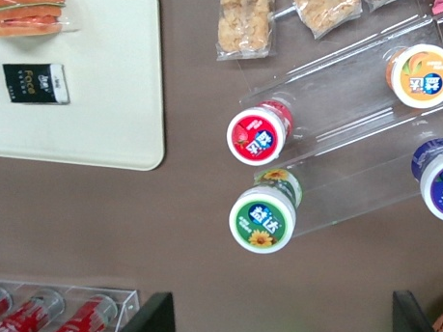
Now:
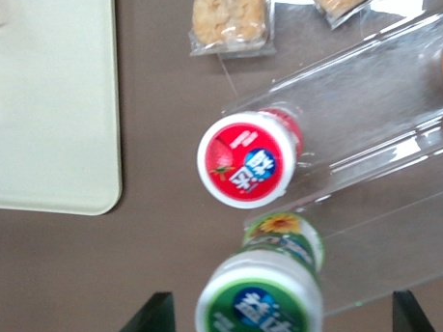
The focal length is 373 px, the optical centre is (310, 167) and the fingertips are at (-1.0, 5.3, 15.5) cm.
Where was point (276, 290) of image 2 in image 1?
[271, 206]
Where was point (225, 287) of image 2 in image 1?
[244, 203]
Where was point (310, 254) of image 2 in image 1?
[292, 192]
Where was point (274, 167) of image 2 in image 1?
[272, 141]
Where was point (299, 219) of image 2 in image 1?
[287, 173]
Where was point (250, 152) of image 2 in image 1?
[258, 132]
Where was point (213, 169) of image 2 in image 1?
[236, 141]
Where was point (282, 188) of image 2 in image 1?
[277, 153]
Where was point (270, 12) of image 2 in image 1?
[273, 27]
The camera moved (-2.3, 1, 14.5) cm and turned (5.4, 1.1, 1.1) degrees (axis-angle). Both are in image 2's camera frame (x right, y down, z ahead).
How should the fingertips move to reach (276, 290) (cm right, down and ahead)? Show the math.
Match in image 1: (271, 206)
Lens distortion: small
With the camera's turn undone = (271, 206) rotated by (-5.4, -1.1, -1.1) degrees = (264, 243)
Disparity in y = 243 - 290 = -47 px
Pixels from centre = 243 - 167 = 76 px
Depth = (focal length · move down - pixels from centre · move ahead) / disparity = (373 · 1 - 76 · 14.5) / (-47) = (373 - 1102) / (-47) = -729 / (-47) = 15.5 cm
Right of the camera = (x - centre x) · depth / focal length = (276 - 310) · 15.5 / 373 = -1.4 cm
Down from the camera = (y - centre y) · depth / focal length = (290 - 167) · 15.5 / 373 = 5.1 cm
From the fingertips = (right, down, depth) - fingertips = (-1.4, 5.1, 15.5) - (-1.0, 5.3, 15.5) = (-0.4, -0.2, 0.0) cm
Between the fingers? yes
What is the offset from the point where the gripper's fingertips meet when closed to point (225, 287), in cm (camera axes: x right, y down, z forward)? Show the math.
Match in image 1: (244, 203)
Lens distortion: small
With the camera's turn undone = (244, 203) rotated by (-5.4, -1.1, -1.1) degrees = (237, 240)
Disparity in y = 240 - 287 = -47 px
Pixels from centre = 240 - 167 = 73 px
Depth = (focal length · move down - pixels from centre · move ahead) / disparity = (373 · 1 - 73 · 14.5) / (-47) = (373 - 1058.5) / (-47) = -685.5 / (-47) = 14.6 cm
Right of the camera = (x - centre x) · depth / focal length = (225 - 310) · 14.6 / 373 = -3.3 cm
Down from the camera = (y - centre y) · depth / focal length = (287 - 167) · 14.6 / 373 = 4.7 cm
From the fingertips = (right, down, depth) - fingertips = (-3.3, 4.7, 14.6) - (-1.0, 5.3, 15.5) = (-2.3, -0.6, -0.9) cm
Between the fingers? maybe
